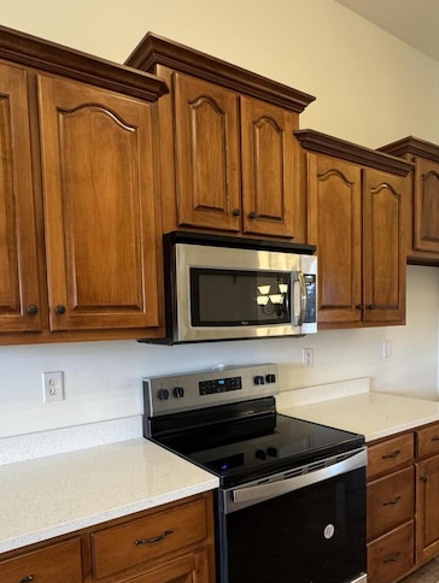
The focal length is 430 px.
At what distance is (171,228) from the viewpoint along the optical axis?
169 centimetres

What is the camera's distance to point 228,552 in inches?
53.2

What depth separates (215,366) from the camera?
2.17 metres

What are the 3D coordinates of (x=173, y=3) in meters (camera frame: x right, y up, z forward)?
(-0.23, 1.33, 2.23)

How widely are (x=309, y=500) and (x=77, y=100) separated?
65.5 inches

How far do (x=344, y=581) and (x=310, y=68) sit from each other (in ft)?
9.04

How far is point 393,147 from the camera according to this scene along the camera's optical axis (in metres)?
2.83

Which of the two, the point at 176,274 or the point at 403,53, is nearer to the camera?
the point at 176,274

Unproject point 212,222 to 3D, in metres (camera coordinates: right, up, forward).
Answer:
(-0.03, 0.26, 1.79)

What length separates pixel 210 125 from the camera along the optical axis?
1.82 m

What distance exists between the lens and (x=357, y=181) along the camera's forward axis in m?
2.40

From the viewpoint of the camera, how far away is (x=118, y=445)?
1759mm

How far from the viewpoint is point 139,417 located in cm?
188

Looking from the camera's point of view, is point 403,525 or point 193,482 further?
point 403,525

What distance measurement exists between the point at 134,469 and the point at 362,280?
1.59 m

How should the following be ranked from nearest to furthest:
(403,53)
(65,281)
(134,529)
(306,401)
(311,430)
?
(134,529) < (65,281) < (311,430) < (306,401) < (403,53)

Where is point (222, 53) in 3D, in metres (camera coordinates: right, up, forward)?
(0.01, 1.19, 2.39)

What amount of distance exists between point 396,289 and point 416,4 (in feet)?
5.97

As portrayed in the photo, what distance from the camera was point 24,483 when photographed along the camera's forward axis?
4.44 feet

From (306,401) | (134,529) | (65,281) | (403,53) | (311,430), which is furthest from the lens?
(403,53)

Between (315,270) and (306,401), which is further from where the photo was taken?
(306,401)

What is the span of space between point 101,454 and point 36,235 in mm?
872

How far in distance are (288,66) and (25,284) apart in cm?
206
